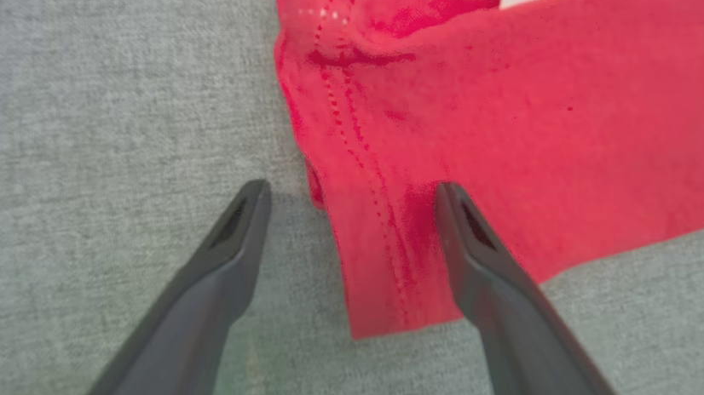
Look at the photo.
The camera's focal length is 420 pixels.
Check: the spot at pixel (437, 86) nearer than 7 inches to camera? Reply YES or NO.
YES

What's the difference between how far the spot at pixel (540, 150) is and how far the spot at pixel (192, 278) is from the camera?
1.7 inches

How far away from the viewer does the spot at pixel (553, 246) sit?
4.7 inches

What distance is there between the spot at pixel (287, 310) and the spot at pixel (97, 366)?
1.8 inches

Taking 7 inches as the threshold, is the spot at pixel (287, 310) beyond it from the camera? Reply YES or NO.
NO

